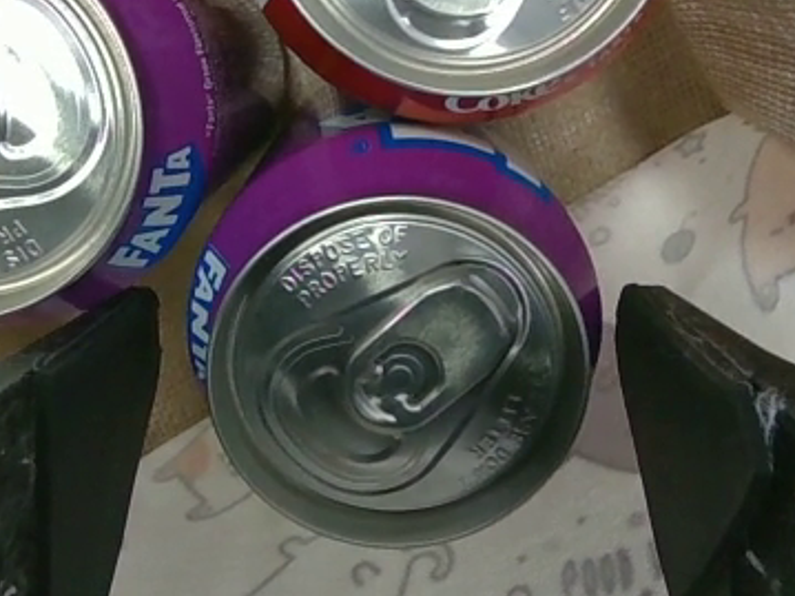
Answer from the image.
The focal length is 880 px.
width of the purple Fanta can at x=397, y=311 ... 6 centimeters
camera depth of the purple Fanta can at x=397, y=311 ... 12 centimeters
